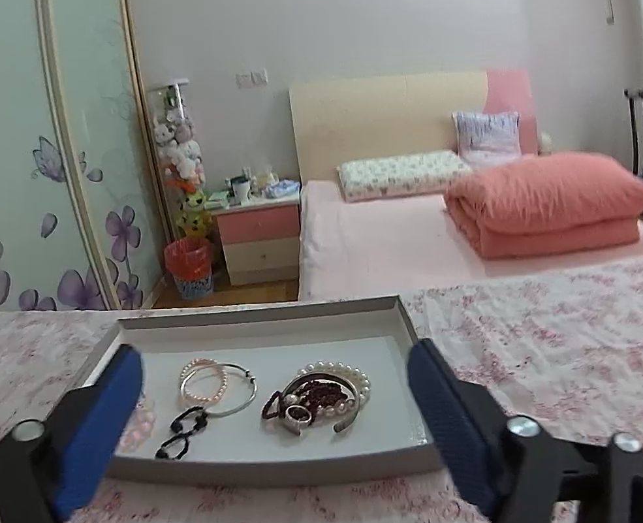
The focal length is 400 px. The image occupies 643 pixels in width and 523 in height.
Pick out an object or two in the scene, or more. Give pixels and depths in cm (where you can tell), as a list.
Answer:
- floral-print cloth [571,378]: 30.7 cm
- shallow grey tray [251,469]: 24.1 cm
- folded coral quilt [551,208]: 109.7 cm
- thin silver bangle [235,391]
- silver ring [298,414]

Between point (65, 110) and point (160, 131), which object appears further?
point (160, 131)

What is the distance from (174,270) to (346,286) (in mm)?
1224

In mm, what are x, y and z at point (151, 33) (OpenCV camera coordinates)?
(-987, -1358, 1964)

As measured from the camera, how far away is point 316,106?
83.67 inches

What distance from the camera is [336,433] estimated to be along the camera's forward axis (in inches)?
11.83

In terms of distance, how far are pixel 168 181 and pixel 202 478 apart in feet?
7.116

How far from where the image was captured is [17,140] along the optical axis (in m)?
1.090

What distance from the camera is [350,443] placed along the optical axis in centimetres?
28.9

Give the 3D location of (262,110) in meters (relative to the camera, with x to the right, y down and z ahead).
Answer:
(-0.327, -0.866, 2.186)

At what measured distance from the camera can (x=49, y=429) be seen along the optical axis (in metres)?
0.062

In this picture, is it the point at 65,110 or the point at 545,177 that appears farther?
the point at 65,110

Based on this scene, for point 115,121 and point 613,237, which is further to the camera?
point 115,121

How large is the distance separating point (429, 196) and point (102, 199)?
5.020 feet

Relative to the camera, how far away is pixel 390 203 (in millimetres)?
1770

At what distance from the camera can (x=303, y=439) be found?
0.297 m

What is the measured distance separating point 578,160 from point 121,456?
1.514 m

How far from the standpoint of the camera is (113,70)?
176.9 centimetres
